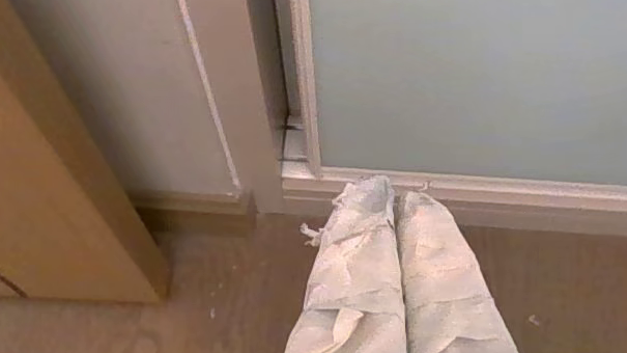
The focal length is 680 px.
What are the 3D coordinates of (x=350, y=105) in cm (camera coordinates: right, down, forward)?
(3.5, -6.6, 63.4)

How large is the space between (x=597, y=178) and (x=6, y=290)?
642 millimetres

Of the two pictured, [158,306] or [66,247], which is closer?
[66,247]

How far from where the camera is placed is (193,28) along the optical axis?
0.52 meters

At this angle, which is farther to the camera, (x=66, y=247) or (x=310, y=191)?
(x=310, y=191)

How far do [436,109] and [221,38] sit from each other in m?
0.21

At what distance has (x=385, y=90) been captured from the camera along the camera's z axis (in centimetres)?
60.7

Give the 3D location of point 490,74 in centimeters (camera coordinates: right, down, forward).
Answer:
(15.0, -8.6, 57.4)

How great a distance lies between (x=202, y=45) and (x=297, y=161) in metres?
0.26

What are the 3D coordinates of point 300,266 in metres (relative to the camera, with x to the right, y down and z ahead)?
(-0.015, 0.104, 0.772)

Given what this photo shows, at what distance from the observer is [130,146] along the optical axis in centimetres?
65.8

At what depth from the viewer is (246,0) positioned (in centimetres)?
49.6

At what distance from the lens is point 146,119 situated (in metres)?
0.62

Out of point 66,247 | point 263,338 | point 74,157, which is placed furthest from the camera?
point 263,338

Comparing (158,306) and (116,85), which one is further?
(158,306)

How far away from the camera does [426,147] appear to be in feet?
2.27

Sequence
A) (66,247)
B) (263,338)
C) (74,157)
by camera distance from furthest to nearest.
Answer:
1. (263,338)
2. (66,247)
3. (74,157)

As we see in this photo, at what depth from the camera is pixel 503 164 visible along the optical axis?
28.01 inches

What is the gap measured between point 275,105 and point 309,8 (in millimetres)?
155

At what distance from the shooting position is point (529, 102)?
60.5cm

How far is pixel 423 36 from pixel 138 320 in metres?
0.44

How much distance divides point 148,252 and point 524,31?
40.1cm

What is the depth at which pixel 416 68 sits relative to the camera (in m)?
0.58
